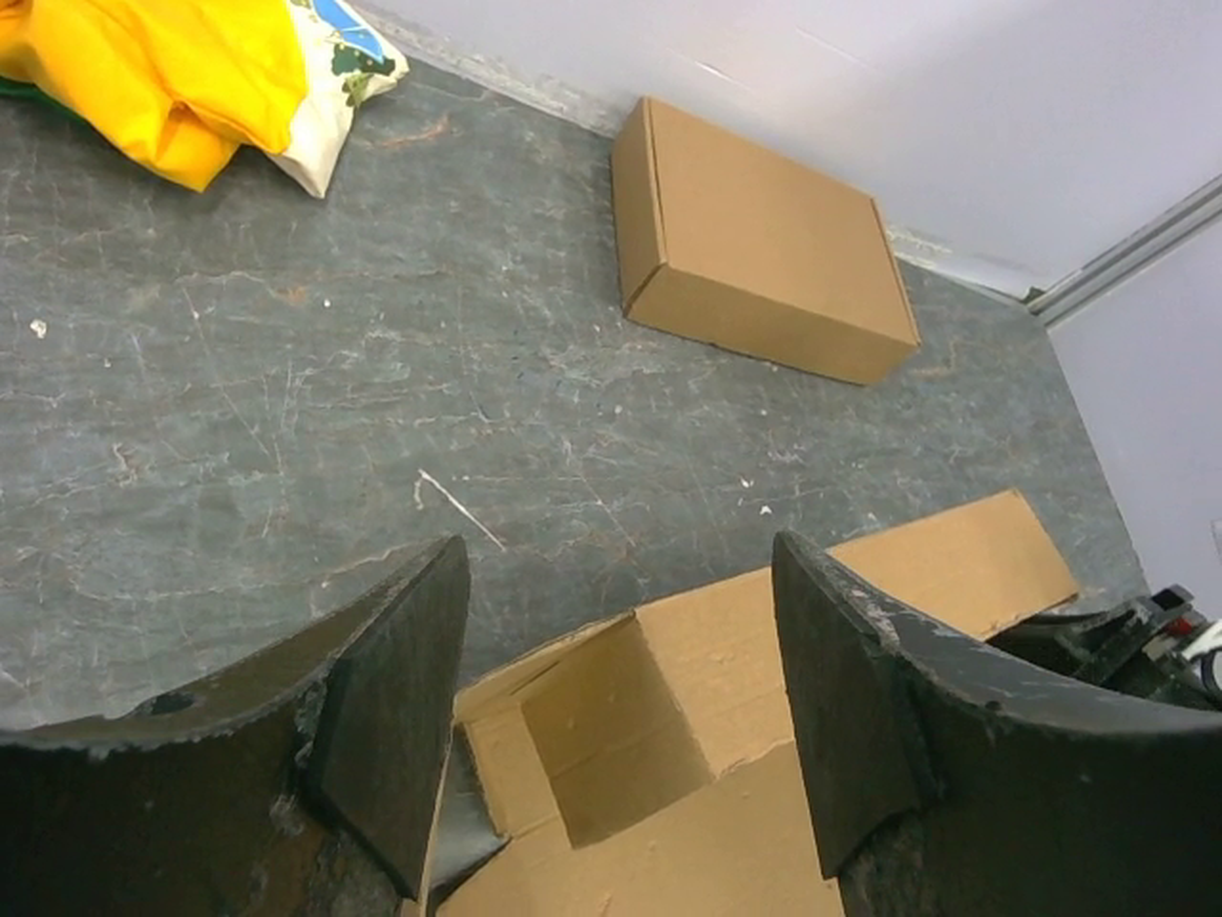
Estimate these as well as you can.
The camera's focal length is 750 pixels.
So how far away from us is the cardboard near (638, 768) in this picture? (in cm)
24.0 centimeters.
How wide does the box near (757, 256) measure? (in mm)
285 millimeters.
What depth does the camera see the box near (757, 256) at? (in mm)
582 millimeters.
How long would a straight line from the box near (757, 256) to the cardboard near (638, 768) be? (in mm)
439 millimeters.
